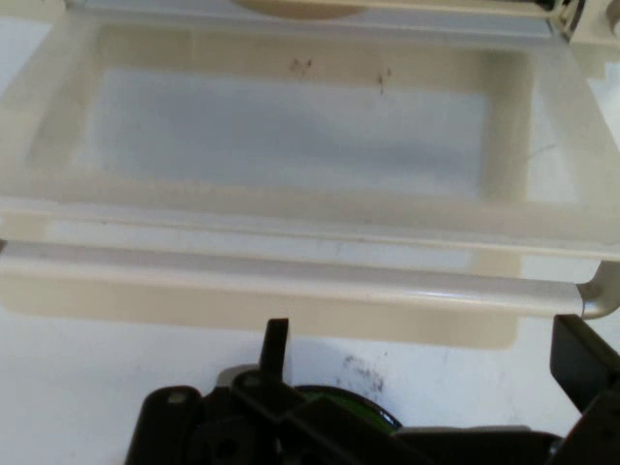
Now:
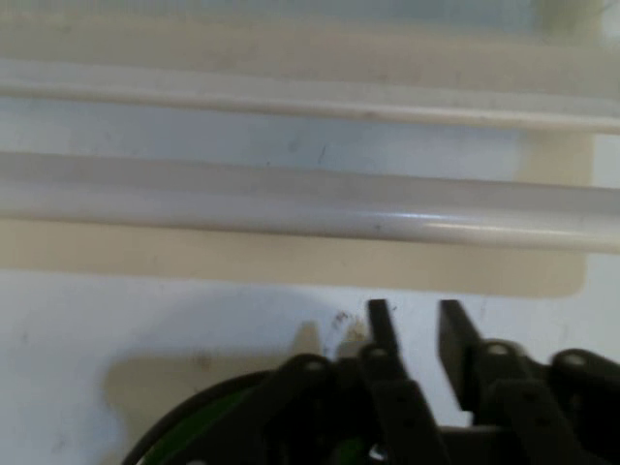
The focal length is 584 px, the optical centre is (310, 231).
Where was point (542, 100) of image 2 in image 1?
[450, 231]
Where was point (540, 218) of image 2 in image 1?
[460, 292]
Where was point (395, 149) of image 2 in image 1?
[387, 245]
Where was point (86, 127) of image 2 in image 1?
[182, 228]
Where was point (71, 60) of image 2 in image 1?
[213, 209]
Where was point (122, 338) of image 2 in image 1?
[202, 370]
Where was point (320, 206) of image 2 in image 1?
[336, 284]
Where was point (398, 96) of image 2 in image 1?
[377, 228]
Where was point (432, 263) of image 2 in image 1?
[412, 324]
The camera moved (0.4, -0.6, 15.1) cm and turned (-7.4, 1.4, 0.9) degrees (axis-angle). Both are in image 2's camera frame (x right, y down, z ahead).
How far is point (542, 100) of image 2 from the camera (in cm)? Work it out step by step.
Same point in image 1: (450, 231)
Lens distortion: small
Without the rotation = (450, 231) rotated by (7.4, -1.4, -0.9) degrees = (436, 153)
Parallax in x = 436 − 542 = -106 px
Pixels from centre = 436 − 310 = 126 px
Depth = (focal length × move right − pixels from centre × move ahead) / parallax = (584 × 0.4 − 126 × 15.1) / (-106) = (233.6 − 1902.6) / (-106) = -1669 / (-106) = 15.7 cm
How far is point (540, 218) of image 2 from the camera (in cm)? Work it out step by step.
Same point in image 1: (460, 292)
Lens distortion: small
Without the rotation = (460, 292) rotated by (7.4, -1.4, -0.9) degrees = (445, 214)
Parallax in x = 445 − 540 = -95 px
Pixels from centre = 445 − 310 = 135 px
Depth = (focal length × move right − pixels from centre × move ahead) / parallax = (584 × 0.4 − 135 × 15.1) / (-95) = (233.6 − 2038.5) / (-95) = -1804.9 / (-95) = 19.0 cm
